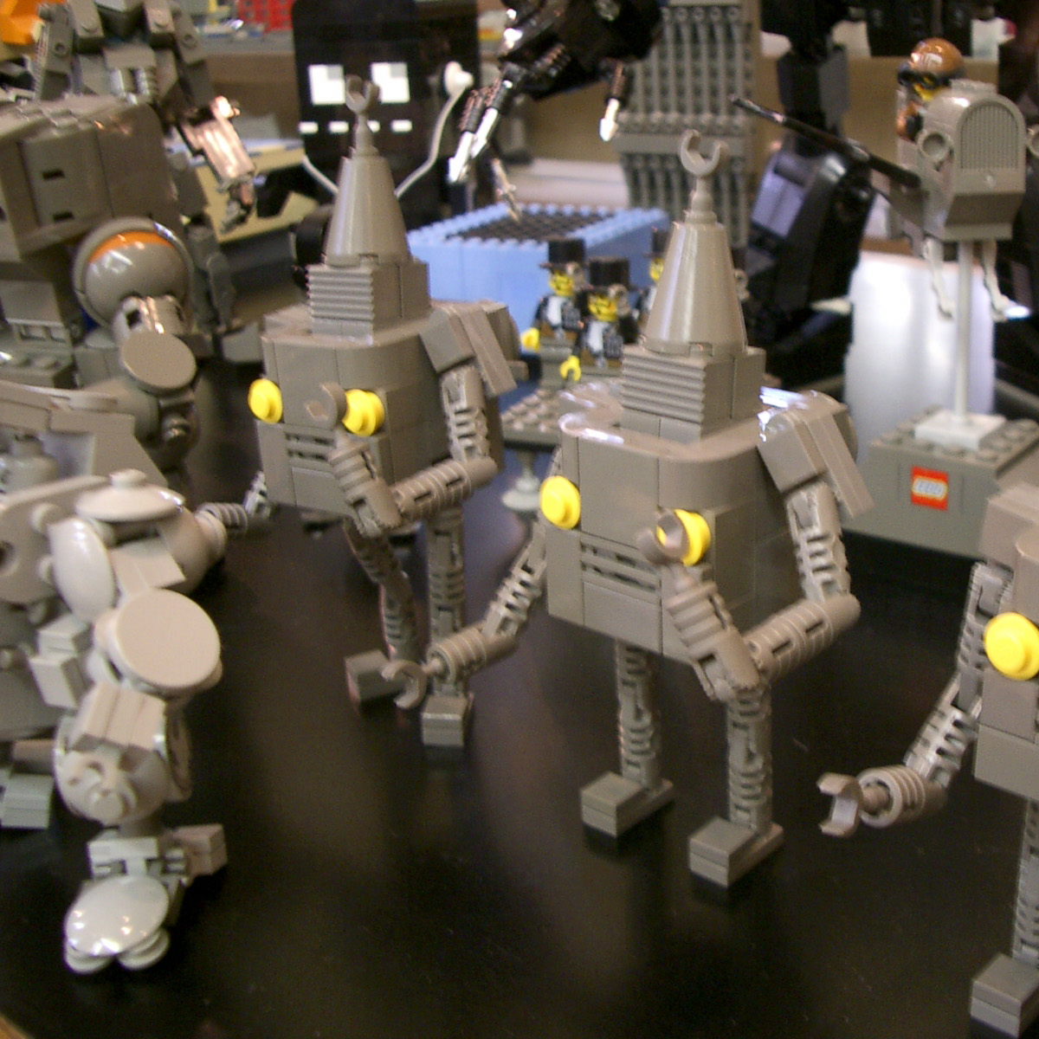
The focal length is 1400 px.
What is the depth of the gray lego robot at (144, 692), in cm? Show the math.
Edges: (137, 470), (137, 969)
Physical size ≈ 7.5 cm
Size in the image = 969 − 470 = 499 px
Depth = focal length × physical size ÷ size in the image = 1400 × 7.5 ÷ 499 = 21.0 cm
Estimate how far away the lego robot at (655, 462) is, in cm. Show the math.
Edges: (688, 131), (731, 883)
Physical size ≈ 12.1 cm
Size in the image = √((731 − 688)² + (883 − 131)²) = 753 px
Depth = focal length × physical size ÷ size in the image = 1400 × 12.1 ÷ 753 = 22.5 cm
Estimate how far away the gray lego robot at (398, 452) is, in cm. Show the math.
Edges: (349, 79), (464, 743)
Physical size ≈ 12.8 cm
Size in the image = √((464 − 349)² + (743 − 79)²) = 674 px
Depth = focal length × physical size ÷ size in the image = 1400 × 12.8 ÷ 674 = 26.6 cm
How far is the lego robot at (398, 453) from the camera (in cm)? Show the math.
Edges: (348, 80), (461, 746)
Physical size ≈ 12.8 cm
Size in the image = √((461 − 348)² + (746 − 80)²) = 676 px
Depth = focal length × physical size ÷ size in the image = 1400 × 12.8 ÷ 676 = 26.5 cm
